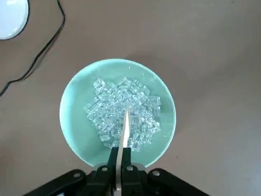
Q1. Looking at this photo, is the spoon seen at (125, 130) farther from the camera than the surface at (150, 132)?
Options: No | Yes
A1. No

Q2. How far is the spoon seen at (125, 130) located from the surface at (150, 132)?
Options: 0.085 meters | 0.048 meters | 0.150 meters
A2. 0.150 meters

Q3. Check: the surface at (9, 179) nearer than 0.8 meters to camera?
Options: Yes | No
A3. Yes

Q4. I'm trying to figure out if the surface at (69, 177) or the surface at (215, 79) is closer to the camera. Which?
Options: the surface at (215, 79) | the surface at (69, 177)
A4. the surface at (69, 177)

